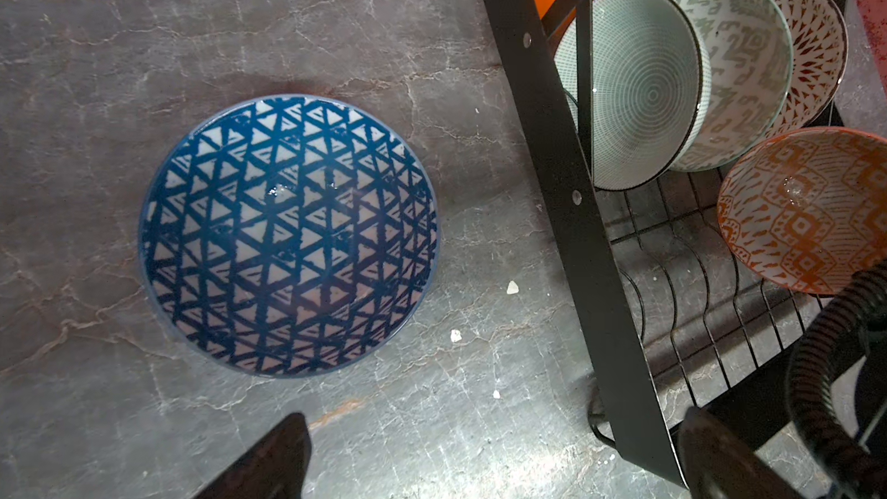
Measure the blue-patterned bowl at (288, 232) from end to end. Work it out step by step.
True span ~ 11.6 cm
Opposite edges: (189, 134), (391, 337)
Apparent span = sqrt((391 - 189)**2 + (337 - 134)**2) = 286 px
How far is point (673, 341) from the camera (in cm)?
27.9
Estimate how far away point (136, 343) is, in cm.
17.9
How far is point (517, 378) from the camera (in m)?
0.243
